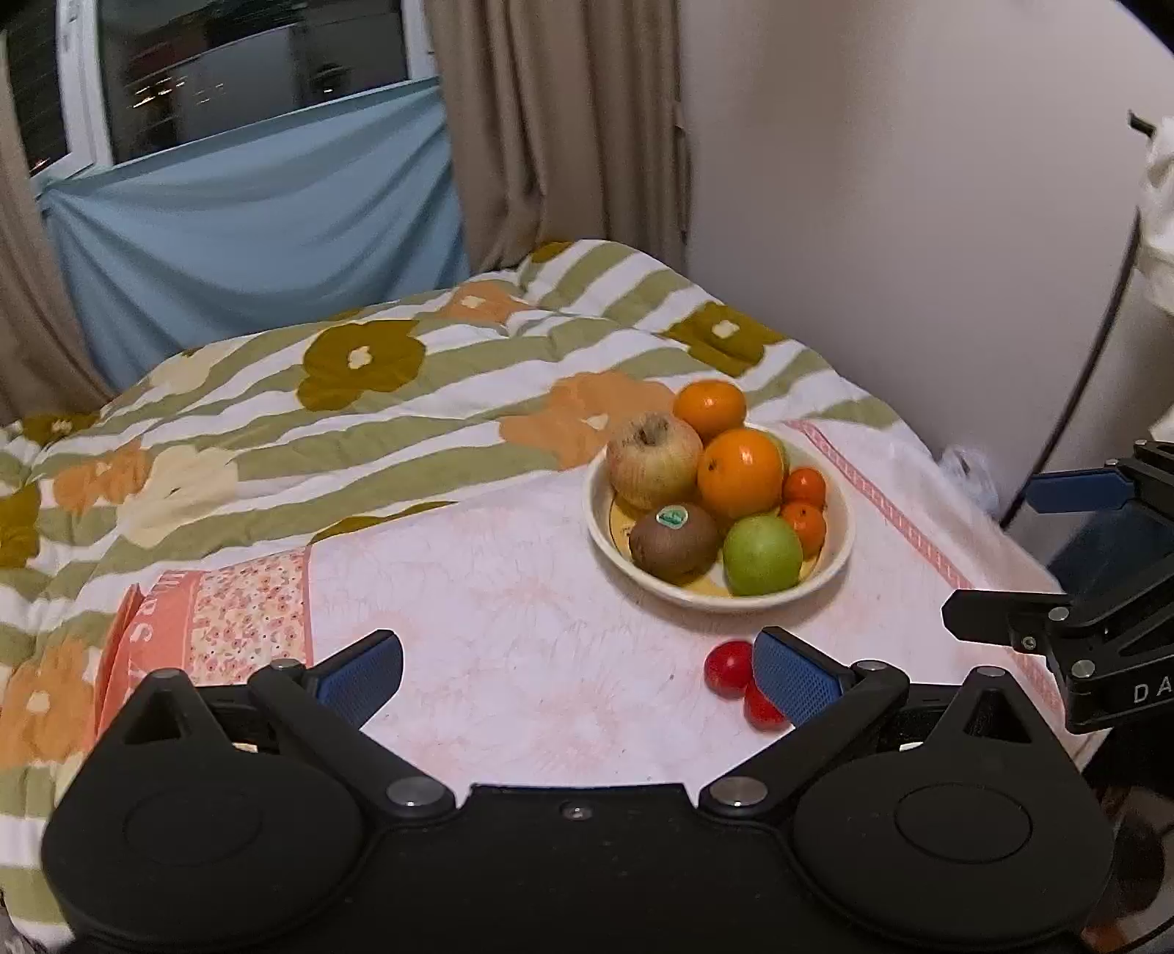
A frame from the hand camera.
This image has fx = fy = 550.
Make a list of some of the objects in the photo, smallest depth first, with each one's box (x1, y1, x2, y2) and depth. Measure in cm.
- red tomato: [744, 682, 787, 732]; 27.5 cm
- red tomato: [704, 640, 752, 699]; 29.1 cm
- green apple: [722, 514, 803, 597]; 32.2 cm
- orange fruit: [698, 428, 784, 520]; 33.8 cm
- brown kiwi: [629, 503, 722, 580]; 34.0 cm
- orange fruit: [780, 501, 826, 559]; 35.6 cm
- red tomato: [782, 467, 826, 509]; 37.8 cm
- white bowl: [583, 427, 855, 613]; 39.8 cm
- orange fruit: [673, 380, 747, 443]; 40.0 cm
- striped floral blanket: [0, 240, 904, 943]; 78.3 cm
- beige curtain: [426, 0, 688, 269]; 104.6 cm
- blue cloth: [42, 79, 469, 388]; 117.7 cm

